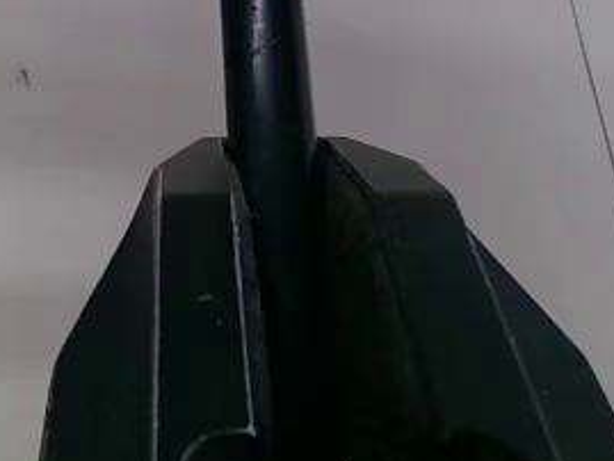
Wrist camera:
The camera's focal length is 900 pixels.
What's the depth of the surface at (x=402, y=233) in this frame? Round it. 0.07 m, roughly.
Compute the depth of the thin black pencil-like marker seen at (x=261, y=49) in camera coordinates. Round it. I'd estimate 0.09 m.
depth from camera for the surface at (x=457, y=215)
Round it. Around 0.08 m.
The surface at (x=322, y=158) is less than 0.18 m from camera, true? Reply YES or NO. YES
How far off is the surface at (x=135, y=348) from whoever took this picture? Round it. About 0.06 m.
Say the depth of the surface at (x=261, y=185). Round it. 0.09 m, roughly.
If I'm looking through this camera, how far away is the surface at (x=307, y=208)? Round it. Estimated at 0.09 m.
